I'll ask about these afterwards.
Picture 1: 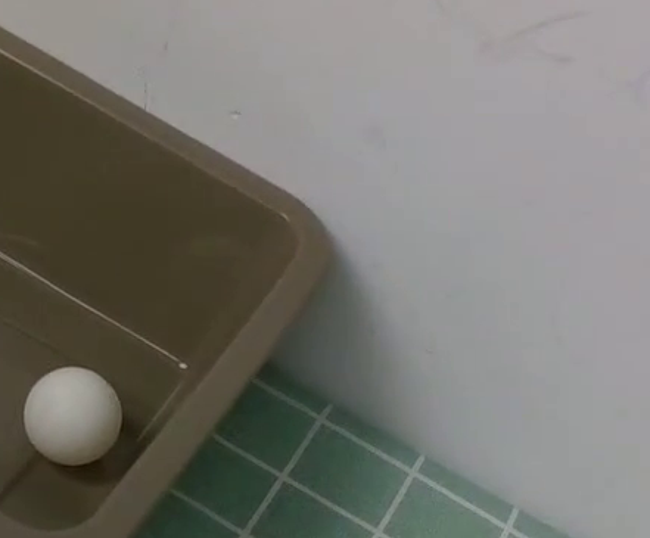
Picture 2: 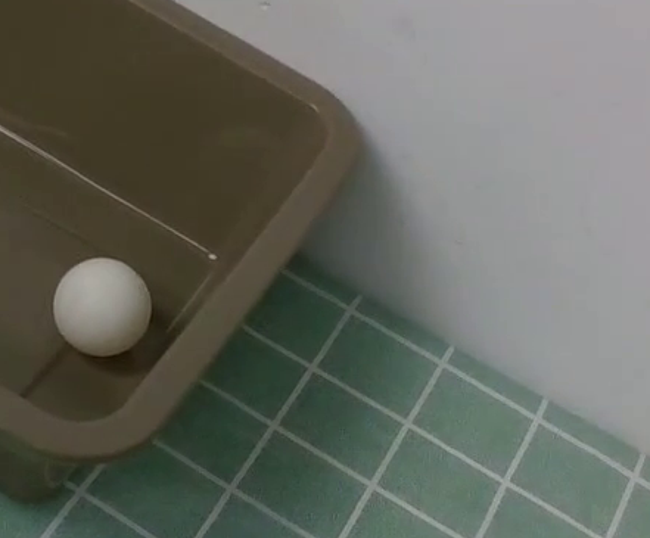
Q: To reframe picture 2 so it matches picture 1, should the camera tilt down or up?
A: up
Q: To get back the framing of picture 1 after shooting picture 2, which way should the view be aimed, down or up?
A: up
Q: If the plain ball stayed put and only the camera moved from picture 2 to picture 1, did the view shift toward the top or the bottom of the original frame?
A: the top
